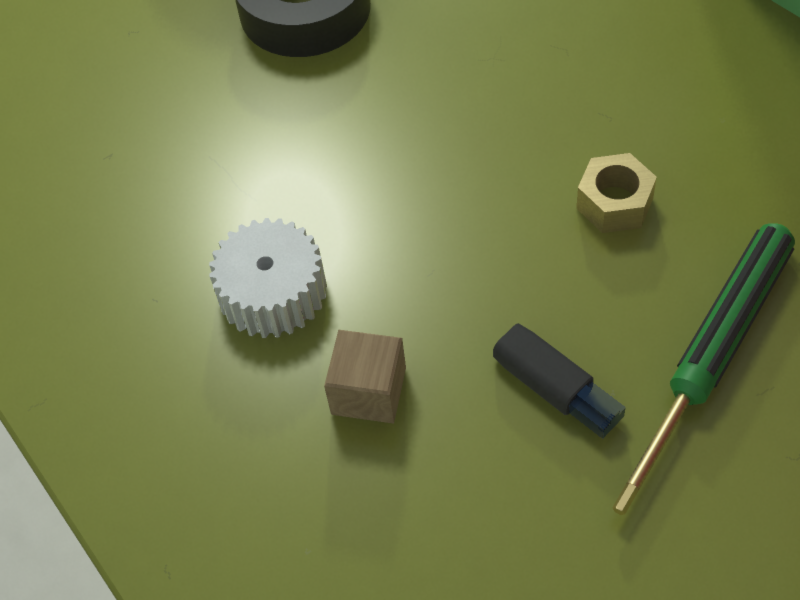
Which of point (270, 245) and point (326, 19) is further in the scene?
point (326, 19)

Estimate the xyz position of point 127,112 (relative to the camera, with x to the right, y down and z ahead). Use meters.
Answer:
(-0.113, -0.078, 0.534)

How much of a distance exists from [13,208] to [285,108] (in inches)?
4.55

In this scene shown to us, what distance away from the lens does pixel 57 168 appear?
0.520 meters

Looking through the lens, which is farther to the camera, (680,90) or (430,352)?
(680,90)

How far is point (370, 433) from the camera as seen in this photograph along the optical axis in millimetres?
446

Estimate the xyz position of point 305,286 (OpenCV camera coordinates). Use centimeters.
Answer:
(-3.4, -0.5, 45.9)

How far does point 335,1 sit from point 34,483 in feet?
2.607

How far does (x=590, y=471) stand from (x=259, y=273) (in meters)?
0.136

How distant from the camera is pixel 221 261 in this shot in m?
0.467

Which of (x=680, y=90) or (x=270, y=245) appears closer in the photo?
(x=270, y=245)

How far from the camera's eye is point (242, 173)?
51.2 centimetres

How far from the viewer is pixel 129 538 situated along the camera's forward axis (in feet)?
1.415

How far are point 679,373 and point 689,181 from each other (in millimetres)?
93

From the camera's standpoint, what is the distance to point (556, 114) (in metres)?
0.518

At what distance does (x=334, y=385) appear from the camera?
0.432 metres

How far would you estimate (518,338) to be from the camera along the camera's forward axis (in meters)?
0.449
